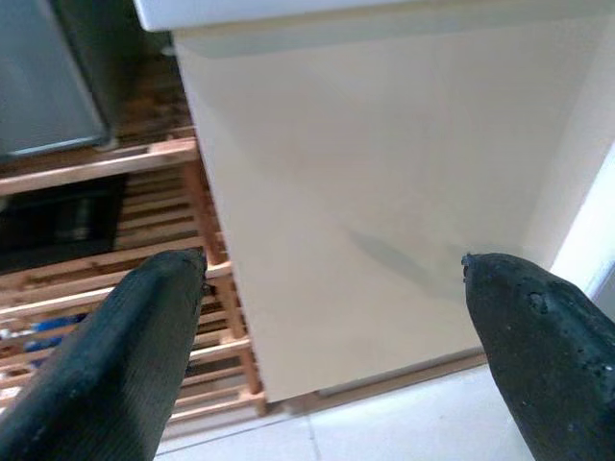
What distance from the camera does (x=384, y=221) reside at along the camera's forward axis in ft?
1.789

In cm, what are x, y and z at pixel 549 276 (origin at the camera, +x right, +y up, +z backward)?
(4.8, -1.0, -7.7)

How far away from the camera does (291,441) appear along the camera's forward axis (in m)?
0.812

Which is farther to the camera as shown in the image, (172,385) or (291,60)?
(291,60)

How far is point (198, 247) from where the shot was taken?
57.9 centimetres

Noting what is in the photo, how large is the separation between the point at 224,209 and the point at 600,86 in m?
0.488

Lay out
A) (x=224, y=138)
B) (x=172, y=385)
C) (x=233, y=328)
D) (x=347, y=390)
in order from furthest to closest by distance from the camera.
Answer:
(x=347, y=390)
(x=233, y=328)
(x=224, y=138)
(x=172, y=385)

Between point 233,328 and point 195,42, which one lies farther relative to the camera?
point 233,328

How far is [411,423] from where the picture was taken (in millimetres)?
823

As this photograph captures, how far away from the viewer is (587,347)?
61 millimetres

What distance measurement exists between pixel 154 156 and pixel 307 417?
2.156ft

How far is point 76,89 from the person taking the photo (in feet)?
1.358

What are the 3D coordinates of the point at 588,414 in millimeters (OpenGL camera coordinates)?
(44, -29, -61)

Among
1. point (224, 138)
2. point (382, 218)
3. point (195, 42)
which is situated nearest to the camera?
point (195, 42)

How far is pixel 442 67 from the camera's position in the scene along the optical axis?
0.424m

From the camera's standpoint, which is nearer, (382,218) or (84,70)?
(84,70)

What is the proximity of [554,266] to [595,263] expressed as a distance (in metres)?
0.074

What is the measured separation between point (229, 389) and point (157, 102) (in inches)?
22.75

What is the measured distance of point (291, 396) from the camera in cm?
79.9

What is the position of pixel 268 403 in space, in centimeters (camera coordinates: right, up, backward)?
(-8.2, -39.3, -86.3)

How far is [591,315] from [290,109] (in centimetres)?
38.5

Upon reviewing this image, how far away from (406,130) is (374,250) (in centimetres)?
18.7

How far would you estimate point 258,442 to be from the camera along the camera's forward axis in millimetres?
814
